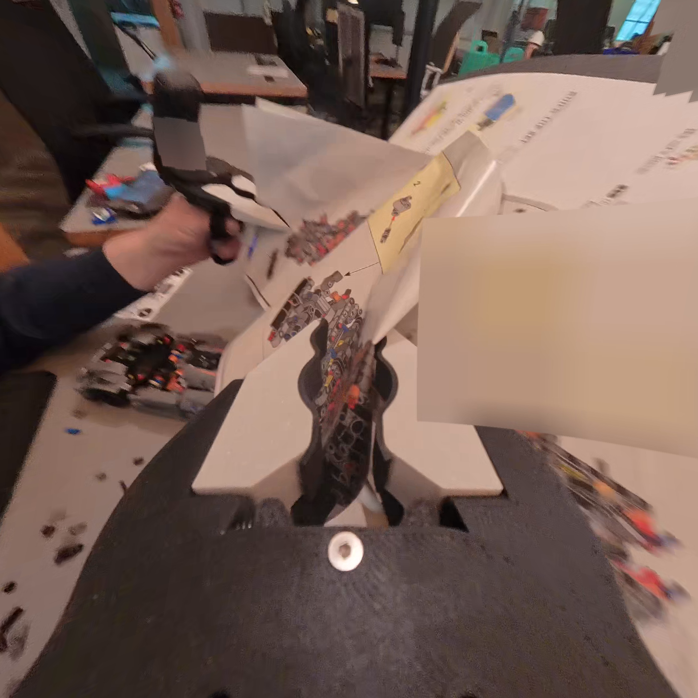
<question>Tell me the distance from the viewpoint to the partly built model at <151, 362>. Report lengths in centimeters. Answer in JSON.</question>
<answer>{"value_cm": 41}</answer>
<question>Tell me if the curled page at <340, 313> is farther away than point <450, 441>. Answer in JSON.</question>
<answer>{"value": true}</answer>
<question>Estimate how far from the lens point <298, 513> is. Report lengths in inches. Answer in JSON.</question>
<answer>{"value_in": 5}</answer>
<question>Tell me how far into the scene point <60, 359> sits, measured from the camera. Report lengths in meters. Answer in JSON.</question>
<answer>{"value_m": 0.45}</answer>
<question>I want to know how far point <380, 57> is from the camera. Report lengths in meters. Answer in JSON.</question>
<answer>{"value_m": 3.93}</answer>
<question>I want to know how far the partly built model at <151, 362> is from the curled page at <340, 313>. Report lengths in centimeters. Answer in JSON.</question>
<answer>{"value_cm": 36}</answer>
